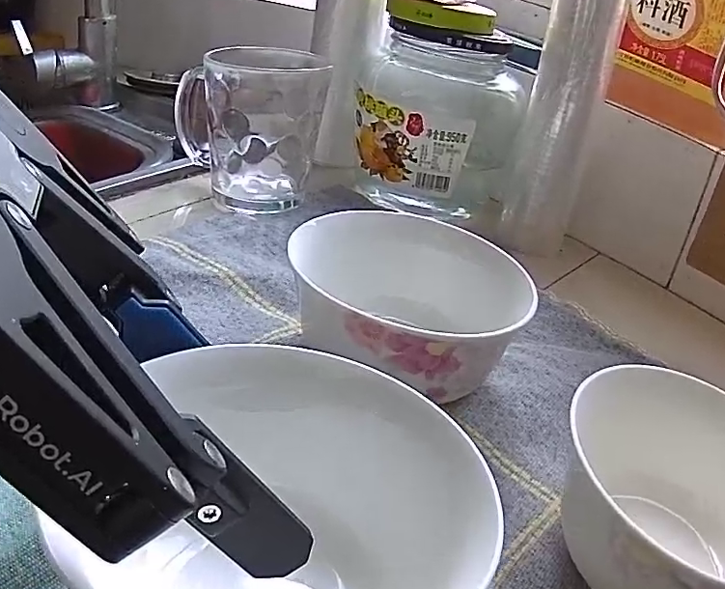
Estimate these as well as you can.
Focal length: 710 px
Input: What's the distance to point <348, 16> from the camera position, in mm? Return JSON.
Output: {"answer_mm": 510}
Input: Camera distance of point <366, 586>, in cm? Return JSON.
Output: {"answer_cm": 16.2}
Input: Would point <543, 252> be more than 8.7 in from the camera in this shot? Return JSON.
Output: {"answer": true}
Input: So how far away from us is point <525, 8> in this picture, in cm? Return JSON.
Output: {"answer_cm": 62.2}
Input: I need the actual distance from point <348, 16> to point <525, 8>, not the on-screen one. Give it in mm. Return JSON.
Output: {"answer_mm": 205}
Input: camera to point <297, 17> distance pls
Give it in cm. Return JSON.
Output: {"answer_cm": 64.2}
